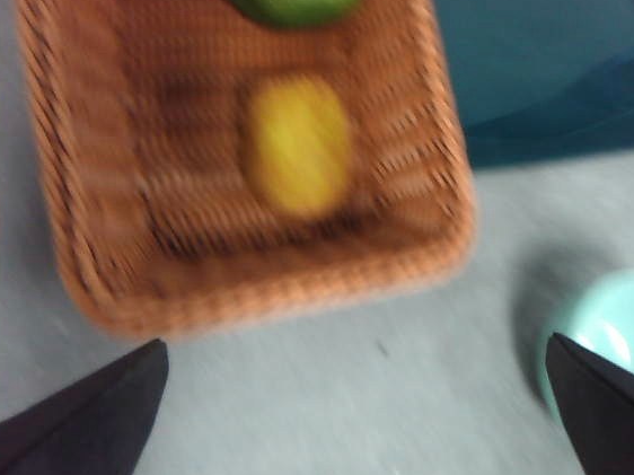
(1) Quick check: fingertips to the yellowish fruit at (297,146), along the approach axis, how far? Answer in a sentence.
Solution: The yellowish fruit at (297,146) lies ahead of the gripper tips, along the gripper axis, by 14.4 centimeters.
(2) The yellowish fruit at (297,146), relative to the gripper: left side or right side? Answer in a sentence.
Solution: With the gripper as reference, the yellowish fruit at (297,146) sits to the left.
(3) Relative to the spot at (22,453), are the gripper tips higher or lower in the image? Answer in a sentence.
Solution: In the image, the gripper tips appear higher than the spot at (22,453).
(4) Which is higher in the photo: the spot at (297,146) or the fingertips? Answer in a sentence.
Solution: In the photo, the spot at (297,146) appears higher than the fingertips.
